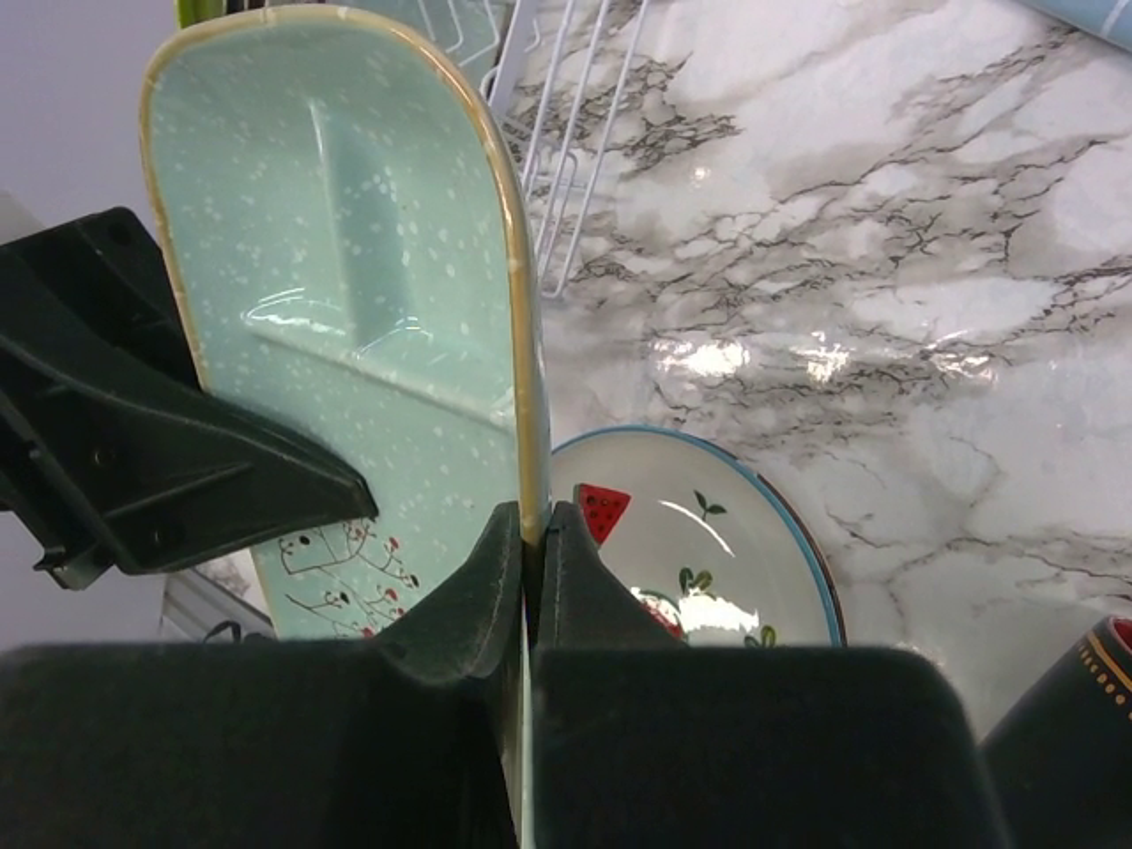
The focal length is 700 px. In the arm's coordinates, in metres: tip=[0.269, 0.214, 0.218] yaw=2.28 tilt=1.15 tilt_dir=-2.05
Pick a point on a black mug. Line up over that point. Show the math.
Black mug: pixel (1058, 752)
Where the gripper would land: (853, 517)
Offset right in the image ≈ 0.074 m
Offset up in the image ≈ -0.065 m
Image right, in the arm's axes = (cos(yaw), sin(yaw)) = (cos(2.28), sin(2.28)) = (-0.651, 0.759)
Image up, in the arm's axes = (-sin(yaw), cos(yaw)) = (-0.759, -0.651)
Move = offset right × image right + offset up × image up = 0.074 × (-0.651, 0.759) + (-0.065) × (-0.759, -0.651) = (0.001, 0.098) m
New position = tip + move = (0.269, 0.214) + (0.001, 0.098) = (0.270, 0.312) m
Distance to move = √(0.001² + 0.098²) = 0.098 m
Lined up to begin with (within 0.02 m)? 0.098 ≥ 0.02, so no
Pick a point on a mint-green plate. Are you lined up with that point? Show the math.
Mint-green plate: pixel (336, 193)
Where the gripper would land: (853, 517)
Offset right in the image ≈ -0.034 m
Offset up in the image ≈ 0.074 m
Image right, in the arm's axes = (cos(yaw), sin(yaw)) = (cos(2.28), sin(2.28)) = (-0.651, 0.759)
Image up, in the arm's axes = (-sin(yaw), cos(yaw)) = (-0.759, -0.651)
Move = offset right × image right + offset up × image up = -0.034 × (-0.651, 0.759) + 0.074 × (-0.759, -0.651) = (-0.034, -0.074) m
New position = tip + move = (0.269, 0.214) + (-0.034, -0.074) = (0.235, 0.140) m
Distance to move = √((-0.034)² + (-0.074)²) = 0.081 m
Lined up (within 0.02 m)? 0.081 ≥ 0.02, so no
